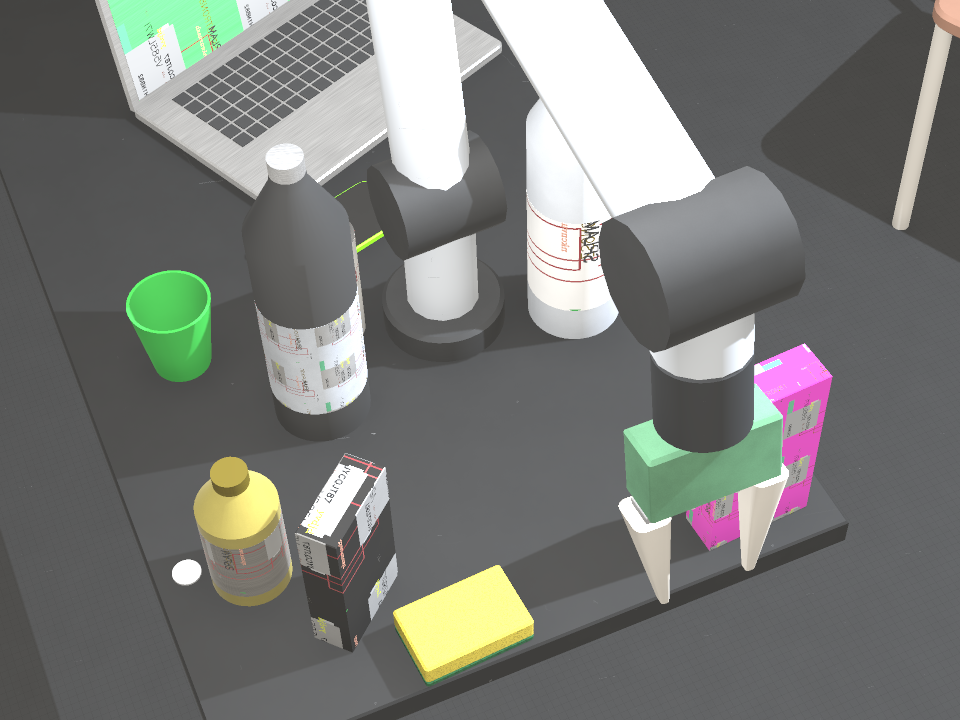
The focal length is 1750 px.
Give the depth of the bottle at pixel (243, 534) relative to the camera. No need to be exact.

about 1.4 m

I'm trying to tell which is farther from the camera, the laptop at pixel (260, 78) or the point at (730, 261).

the laptop at pixel (260, 78)

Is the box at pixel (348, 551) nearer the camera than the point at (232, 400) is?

yes

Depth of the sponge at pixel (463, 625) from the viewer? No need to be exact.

about 1.4 m

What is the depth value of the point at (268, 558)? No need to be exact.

about 1.4 m

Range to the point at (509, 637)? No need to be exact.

about 1.4 m

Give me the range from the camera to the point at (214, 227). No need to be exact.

about 1.8 m

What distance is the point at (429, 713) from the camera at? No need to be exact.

about 2.4 m

